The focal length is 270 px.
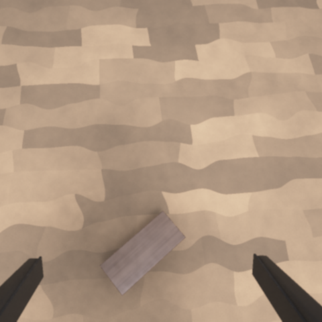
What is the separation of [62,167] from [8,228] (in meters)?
0.089

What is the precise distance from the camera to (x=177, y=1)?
40.8cm

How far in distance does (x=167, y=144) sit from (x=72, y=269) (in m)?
0.180

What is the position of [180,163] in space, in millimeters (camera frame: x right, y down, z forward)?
(23, 4, 336)

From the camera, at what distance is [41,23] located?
1.225 ft

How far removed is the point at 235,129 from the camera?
35.7 cm

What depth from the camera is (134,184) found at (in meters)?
0.323

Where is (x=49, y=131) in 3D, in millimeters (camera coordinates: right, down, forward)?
(-139, -37, 330)

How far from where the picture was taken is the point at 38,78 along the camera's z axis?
1.145ft

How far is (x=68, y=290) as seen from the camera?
0.927ft

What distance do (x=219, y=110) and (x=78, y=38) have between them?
0.720ft

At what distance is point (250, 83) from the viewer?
380mm

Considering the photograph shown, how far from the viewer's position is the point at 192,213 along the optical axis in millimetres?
320

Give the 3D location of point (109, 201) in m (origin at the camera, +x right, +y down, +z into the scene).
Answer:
(-0.061, 0.047, 0.314)

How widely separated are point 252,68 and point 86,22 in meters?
0.244

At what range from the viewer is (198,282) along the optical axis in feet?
0.983
